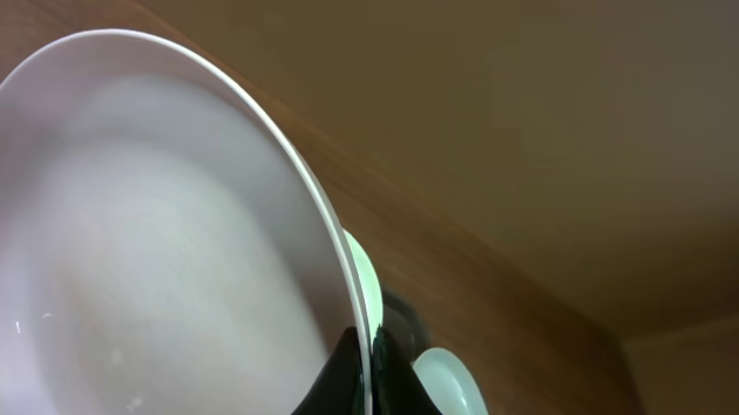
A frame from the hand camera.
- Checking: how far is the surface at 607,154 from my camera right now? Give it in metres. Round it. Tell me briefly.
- The surface at 607,154 sits 0.54 metres from the camera.
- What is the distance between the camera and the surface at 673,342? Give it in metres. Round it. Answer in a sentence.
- In camera coordinates, the surface at 673,342 has a depth of 0.82 metres.
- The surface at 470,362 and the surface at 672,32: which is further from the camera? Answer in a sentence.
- For the surface at 470,362 versus the surface at 672,32, the deeper object is the surface at 470,362.
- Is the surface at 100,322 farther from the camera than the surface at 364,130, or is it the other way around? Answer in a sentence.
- Of the surface at 100,322 and the surface at 364,130, the one with the larger depth is the surface at 364,130.
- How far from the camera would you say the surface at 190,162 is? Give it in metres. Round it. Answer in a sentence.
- Looking through the camera, the surface at 190,162 is about 0.13 metres away.
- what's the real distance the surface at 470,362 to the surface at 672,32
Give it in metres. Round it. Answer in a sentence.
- The actual distance between the surface at 470,362 and the surface at 672,32 is close to 0.47 metres.
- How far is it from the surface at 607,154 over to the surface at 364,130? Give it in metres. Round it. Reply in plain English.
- Straight-line distance, the surface at 607,154 to the surface at 364,130: 0.35 metres.
